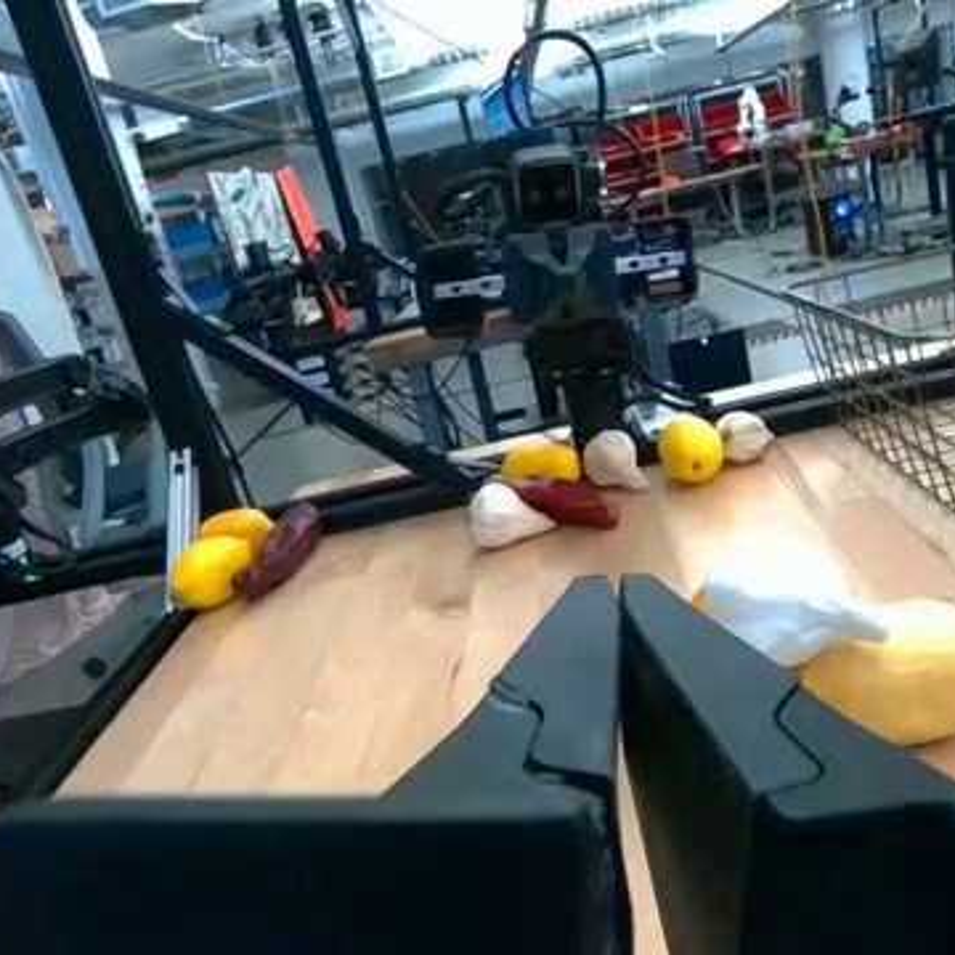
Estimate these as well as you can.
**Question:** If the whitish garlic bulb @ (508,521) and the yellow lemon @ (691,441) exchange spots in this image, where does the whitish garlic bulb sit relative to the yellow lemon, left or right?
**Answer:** right

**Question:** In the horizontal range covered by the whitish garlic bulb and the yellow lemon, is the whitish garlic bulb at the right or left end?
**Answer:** left

